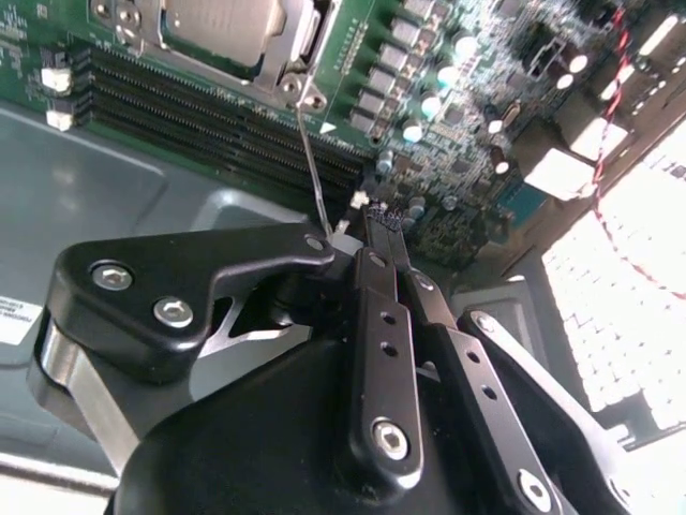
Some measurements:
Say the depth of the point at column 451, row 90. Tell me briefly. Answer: Somewhere near 18.0 cm.
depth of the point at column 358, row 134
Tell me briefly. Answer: Roughly 19.9 cm from the viewpoint.
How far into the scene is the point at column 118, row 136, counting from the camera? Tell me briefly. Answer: 21.1 cm or so.
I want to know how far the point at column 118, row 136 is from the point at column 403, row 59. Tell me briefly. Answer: 14.5 cm or so.
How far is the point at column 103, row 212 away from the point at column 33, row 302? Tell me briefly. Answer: It comes to 5.2 cm.
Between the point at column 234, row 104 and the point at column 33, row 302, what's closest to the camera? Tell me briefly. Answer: It's the point at column 33, row 302.
